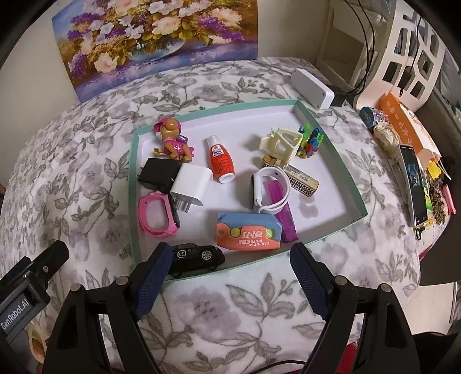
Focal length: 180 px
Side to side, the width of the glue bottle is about 3 centimeters.
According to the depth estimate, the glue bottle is 22 centimeters from the camera.
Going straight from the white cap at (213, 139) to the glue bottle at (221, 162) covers 5 centimeters.
